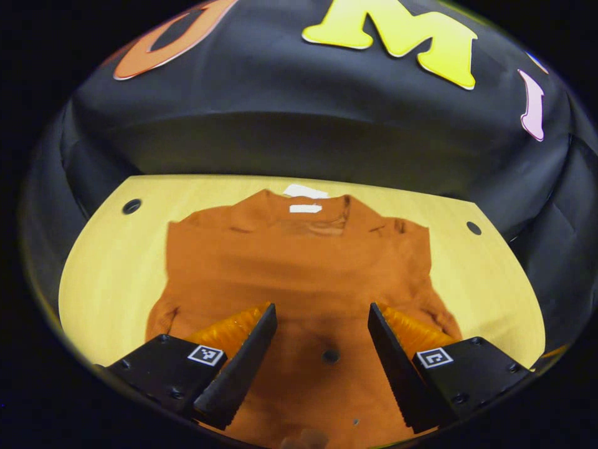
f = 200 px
Let me know whether the point at (x=231, y=262) is farther from the camera than 13cm.
A) Yes
B) No
A

In this photo, does the point at (x=357, y=140) lie less than 20cm from the point the shot was taken from?
A) No
B) Yes
A

Estimate the camera's range to the point at (x=248, y=153).
A) 17.8cm
B) 36.5cm
B

What's the distance to the point at (x=285, y=216) from the camera position?
A) 31.6cm
B) 110.8cm
C) 207.4cm
D) 59.2cm
A

Where along the depth axis is the point at (x=405, y=169), counting from the camera?
A) 38.3cm
B) 74.4cm
C) 144.3cm
A

Compute the depth of the point at (x=261, y=263) in camera coordinates.
A) 34.2cm
B) 24.4cm
B

